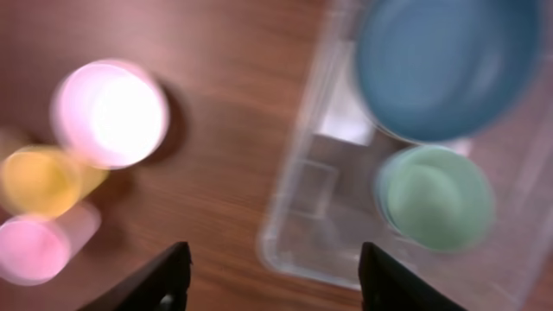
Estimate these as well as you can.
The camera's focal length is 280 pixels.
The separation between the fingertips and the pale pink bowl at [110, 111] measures 35.0 centimetres.
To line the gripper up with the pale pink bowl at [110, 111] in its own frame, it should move 21.5 centimetres to the left and 3.3 centimetres down.
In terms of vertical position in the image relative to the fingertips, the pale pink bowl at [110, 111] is further up.
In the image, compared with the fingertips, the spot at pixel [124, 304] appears lower.
